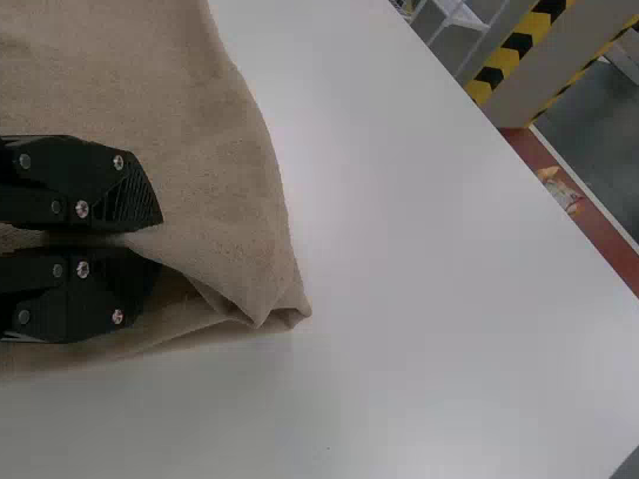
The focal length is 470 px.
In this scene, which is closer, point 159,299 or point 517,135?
point 159,299

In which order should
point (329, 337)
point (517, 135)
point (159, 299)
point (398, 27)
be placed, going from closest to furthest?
point (159, 299) → point (329, 337) → point (398, 27) → point (517, 135)

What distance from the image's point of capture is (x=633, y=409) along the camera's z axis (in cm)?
36.5

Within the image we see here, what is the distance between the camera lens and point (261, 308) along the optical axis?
238 millimetres

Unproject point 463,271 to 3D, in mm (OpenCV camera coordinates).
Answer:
(116, 26, 376)

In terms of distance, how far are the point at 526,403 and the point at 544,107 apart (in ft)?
9.435

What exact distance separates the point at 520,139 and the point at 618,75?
3373mm

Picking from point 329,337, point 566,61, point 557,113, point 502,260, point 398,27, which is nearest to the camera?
point 329,337

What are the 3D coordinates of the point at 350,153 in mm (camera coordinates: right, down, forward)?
(27, -76, 407)

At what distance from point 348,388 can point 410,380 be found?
0.045 m

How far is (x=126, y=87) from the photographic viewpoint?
309 mm

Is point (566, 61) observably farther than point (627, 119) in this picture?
No

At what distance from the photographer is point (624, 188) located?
3.160 metres

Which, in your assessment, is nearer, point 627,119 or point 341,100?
point 341,100

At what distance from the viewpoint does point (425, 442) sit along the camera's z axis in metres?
0.265

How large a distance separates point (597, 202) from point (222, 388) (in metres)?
3.132

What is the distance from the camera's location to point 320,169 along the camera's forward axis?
0.373 metres

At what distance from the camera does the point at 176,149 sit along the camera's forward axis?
291mm

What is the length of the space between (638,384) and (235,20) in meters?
0.496

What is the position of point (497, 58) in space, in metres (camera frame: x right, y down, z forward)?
(0.849, -0.870, 2.195)

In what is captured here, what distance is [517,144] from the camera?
2750 mm

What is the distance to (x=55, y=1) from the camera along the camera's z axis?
0.327m

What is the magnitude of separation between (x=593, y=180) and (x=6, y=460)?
11.218 ft
